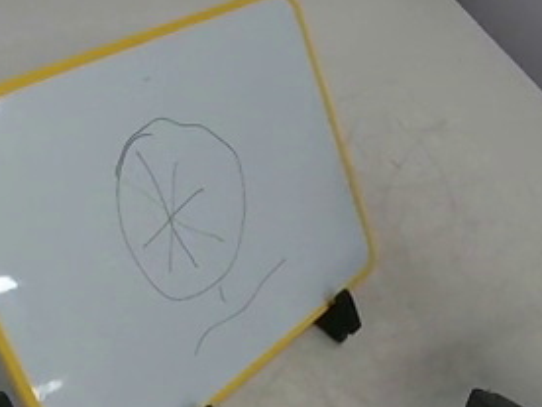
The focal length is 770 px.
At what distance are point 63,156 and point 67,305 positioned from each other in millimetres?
75

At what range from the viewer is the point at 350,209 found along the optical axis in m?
0.57

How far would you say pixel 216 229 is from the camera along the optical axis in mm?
468

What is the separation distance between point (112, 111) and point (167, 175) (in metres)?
0.05

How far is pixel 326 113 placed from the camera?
22.06 inches

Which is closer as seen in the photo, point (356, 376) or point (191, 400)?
point (191, 400)

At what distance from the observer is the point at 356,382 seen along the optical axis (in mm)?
532

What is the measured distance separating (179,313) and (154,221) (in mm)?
55

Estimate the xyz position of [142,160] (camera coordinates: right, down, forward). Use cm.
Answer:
(-7.1, -2.3, 43.1)

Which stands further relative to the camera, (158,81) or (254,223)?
(254,223)

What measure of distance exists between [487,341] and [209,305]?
0.27 m

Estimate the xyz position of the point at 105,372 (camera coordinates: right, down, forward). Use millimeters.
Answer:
(-87, 89, 395)

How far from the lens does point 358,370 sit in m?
0.54

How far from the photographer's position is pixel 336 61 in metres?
0.81

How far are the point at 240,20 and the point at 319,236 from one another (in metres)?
0.15

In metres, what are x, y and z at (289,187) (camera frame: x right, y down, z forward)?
(0.012, -0.009, 0.522)

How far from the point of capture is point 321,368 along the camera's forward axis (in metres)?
0.53

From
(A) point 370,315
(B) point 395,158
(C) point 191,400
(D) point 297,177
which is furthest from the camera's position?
(B) point 395,158

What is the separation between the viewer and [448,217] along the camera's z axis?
2.308 ft

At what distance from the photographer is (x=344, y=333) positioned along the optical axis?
1.776 ft

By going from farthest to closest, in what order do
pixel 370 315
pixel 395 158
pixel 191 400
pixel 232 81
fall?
1. pixel 395 158
2. pixel 370 315
3. pixel 232 81
4. pixel 191 400

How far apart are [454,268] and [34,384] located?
401 millimetres

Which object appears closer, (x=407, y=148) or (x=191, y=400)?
(x=191, y=400)
